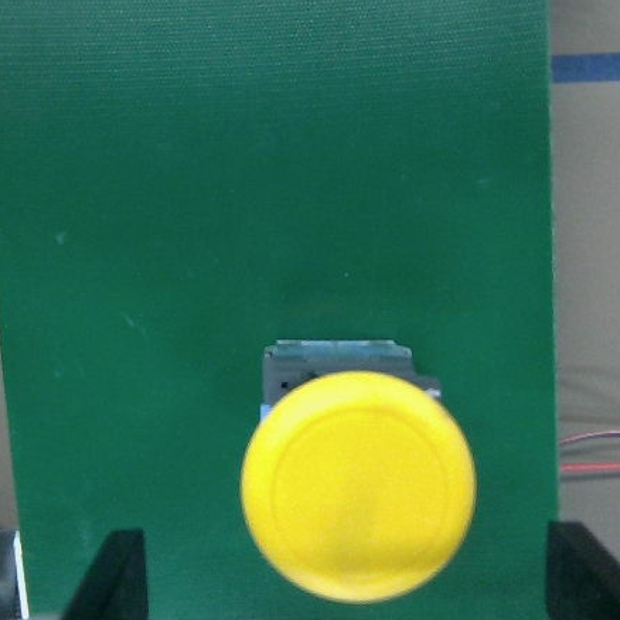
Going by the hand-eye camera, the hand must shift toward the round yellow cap up.
